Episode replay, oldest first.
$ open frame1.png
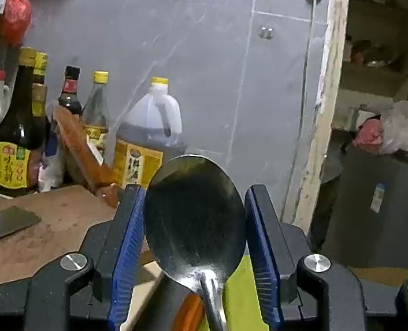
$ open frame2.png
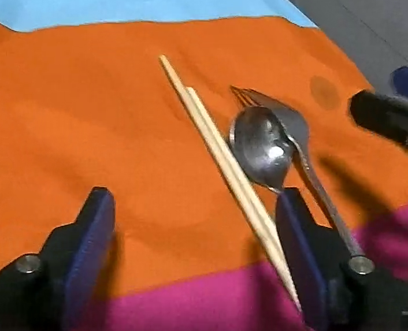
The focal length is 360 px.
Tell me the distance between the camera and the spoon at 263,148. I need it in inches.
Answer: Around 7.6 inches.
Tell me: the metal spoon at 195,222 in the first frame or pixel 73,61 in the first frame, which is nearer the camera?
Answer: Looks like the metal spoon at 195,222 in the first frame.
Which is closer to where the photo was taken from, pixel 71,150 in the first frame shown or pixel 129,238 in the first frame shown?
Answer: The closer one is pixel 129,238 in the first frame shown.
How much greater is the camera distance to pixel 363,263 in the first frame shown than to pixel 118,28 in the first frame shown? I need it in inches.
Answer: The gap is 18.5 inches.
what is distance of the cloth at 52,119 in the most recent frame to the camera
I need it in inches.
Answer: Close to 7.3 inches.
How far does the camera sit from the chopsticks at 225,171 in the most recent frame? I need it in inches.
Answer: Depth: 7.5 inches.
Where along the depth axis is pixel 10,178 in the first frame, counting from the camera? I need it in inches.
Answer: Roughly 22.2 inches.
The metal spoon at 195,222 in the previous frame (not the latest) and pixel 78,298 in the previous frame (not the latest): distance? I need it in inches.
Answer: Roughly 2.0 inches.
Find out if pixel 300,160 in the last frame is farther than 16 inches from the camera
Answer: no
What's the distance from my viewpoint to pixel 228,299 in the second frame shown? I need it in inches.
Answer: 5.9 inches.
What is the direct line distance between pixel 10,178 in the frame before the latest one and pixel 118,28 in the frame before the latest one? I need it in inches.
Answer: Approximately 15.2 inches.
